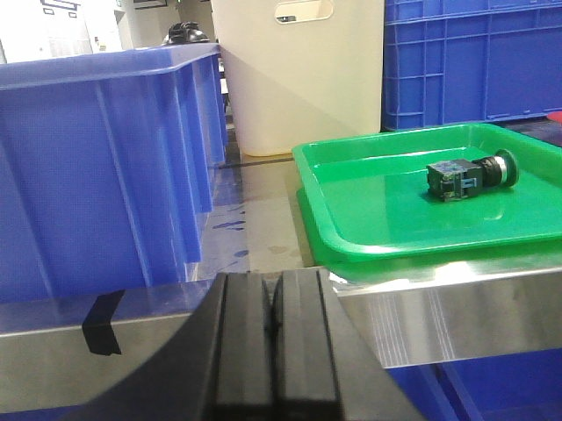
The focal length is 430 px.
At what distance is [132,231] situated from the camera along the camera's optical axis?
11.28 inches

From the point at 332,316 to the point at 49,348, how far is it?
0.240 meters

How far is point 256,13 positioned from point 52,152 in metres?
0.387

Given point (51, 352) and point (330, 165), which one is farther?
point (330, 165)

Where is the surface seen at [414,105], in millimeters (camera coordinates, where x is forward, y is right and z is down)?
(660, 219, -131)

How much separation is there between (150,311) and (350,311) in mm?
124

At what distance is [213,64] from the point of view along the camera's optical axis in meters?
0.589

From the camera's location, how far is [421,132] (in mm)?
574

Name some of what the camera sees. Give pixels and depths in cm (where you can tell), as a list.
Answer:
- green tray (368,236)
- green button (471,174): 40.5 cm

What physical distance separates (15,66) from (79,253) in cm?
12.2

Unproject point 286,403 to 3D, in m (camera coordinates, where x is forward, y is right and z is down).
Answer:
(0.069, 0.003, 0.033)

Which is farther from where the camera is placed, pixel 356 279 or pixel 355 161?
pixel 355 161

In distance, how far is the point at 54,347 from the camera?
267 millimetres

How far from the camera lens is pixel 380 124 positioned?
2.315ft

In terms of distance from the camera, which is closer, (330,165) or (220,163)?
(330,165)

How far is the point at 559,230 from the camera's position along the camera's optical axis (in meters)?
0.281

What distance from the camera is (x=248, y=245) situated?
37.5 centimetres

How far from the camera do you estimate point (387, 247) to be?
11.20 inches
